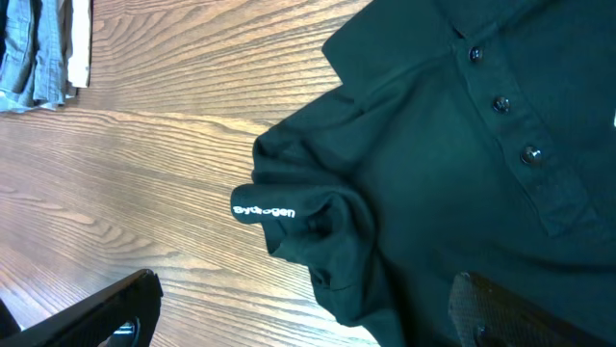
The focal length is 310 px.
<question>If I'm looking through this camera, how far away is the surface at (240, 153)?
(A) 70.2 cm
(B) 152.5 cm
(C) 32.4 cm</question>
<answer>(C)</answer>
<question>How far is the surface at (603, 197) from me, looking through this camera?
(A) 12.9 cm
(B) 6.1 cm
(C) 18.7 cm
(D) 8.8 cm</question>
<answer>(C)</answer>
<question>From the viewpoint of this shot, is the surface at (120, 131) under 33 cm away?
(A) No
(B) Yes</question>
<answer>(A)</answer>
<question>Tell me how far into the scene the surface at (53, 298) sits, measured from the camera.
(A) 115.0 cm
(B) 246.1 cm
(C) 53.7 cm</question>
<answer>(C)</answer>
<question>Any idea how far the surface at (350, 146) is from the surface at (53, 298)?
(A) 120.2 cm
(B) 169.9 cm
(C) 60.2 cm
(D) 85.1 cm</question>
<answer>(C)</answer>
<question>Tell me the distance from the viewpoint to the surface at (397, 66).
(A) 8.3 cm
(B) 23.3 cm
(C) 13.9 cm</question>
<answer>(B)</answer>
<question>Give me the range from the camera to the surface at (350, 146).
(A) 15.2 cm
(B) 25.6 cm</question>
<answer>(B)</answer>
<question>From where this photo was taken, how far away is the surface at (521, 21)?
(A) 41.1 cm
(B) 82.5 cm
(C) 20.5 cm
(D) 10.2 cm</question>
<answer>(C)</answer>
